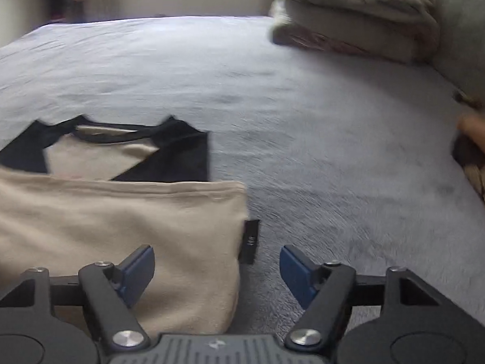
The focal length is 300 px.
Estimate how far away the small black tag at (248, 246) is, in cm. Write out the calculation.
True size: about 3.5 cm
Edges: (246, 264), (253, 219)
Size in pixels = sqrt((253 - 246)^2 + (264 - 219)^2) = 46 px
Depth = focal length * true size / size in pixels = 300 * 3.5 / 46 = 22.8 cm
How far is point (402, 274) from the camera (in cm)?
8.0
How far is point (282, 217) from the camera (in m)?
0.27
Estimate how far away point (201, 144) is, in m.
0.34
